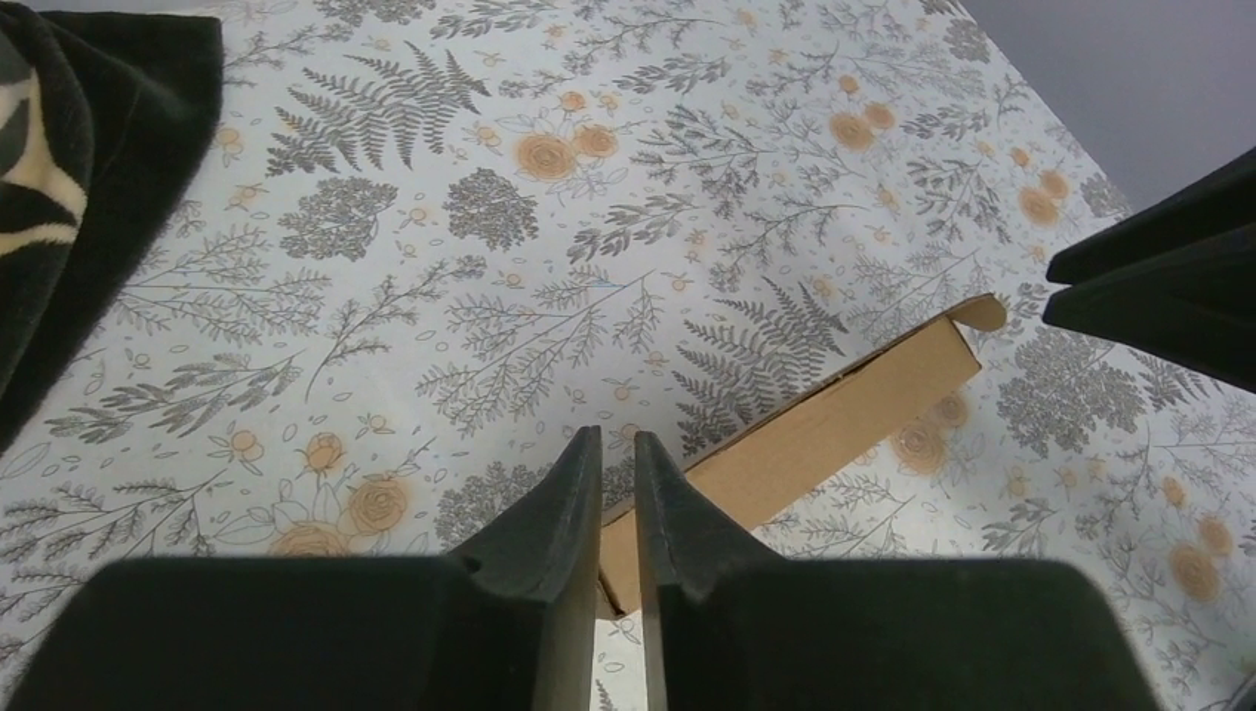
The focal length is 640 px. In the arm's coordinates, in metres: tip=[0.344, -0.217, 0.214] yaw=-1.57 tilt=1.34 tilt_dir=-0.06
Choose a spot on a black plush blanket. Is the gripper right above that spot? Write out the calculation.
Black plush blanket: pixel (111, 77)
Going straight down, the gripper lands at: (527, 569)
Error right in the picture ≈ -0.259 m
Error up in the picture ≈ 0.254 m
Picture right, in the arm's axes = (cos(yaw), sin(yaw)) = (cos(-1.57), sin(-1.57)) = (0.001, -1.000)
Picture up, in the arm's axes = (-sin(yaw), cos(yaw)) = (1.000, 0.001)
Move = error right × picture right + error up × picture up = -0.259 × (0.001, -1.000) + 0.254 × (1.000, 0.001) = (0.254, 0.259) m
Goal = tip + move = (0.344, -0.217) + (0.254, 0.259) = (0.598, 0.042) m
Length of the move = √(0.254² + 0.259²) = 0.363 m
Lined up (within 0.02 m)? 0.363 ≥ 0.02, so no
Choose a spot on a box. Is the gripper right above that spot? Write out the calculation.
Box: pixel (847, 414)
Going straight down, the gripper lands at: (527, 569)
Error right in the picture ≈ 0.109 m
Error up in the picture ≈ 0.044 m
Picture right, in the arm's axes = (cos(yaw), sin(yaw)) = (cos(-1.57), sin(-1.57)) = (0.001, -1.000)
Picture up, in the arm's axes = (-sin(yaw), cos(yaw)) = (1.000, 0.001)
Move = error right × picture right + error up × picture up = 0.109 × (0.001, -1.000) + 0.044 × (1.000, 0.001) = (0.044, -0.109) m
Goal = tip + move = (0.344, -0.217) + (0.044, -0.109) = (0.388, -0.326) m
Length of the move = √(0.044² + (-0.109)²) = 0.118 m
Lined up (within 0.02 m)? 0.118 ≥ 0.02, so no
